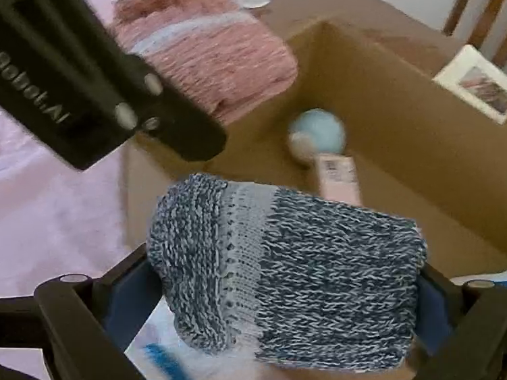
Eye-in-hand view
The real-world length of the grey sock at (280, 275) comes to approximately 0.064 m.
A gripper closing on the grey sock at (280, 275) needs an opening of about 0.041 m.
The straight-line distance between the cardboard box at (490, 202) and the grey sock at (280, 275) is 0.315 m.
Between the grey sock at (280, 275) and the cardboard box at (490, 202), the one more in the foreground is the grey sock.
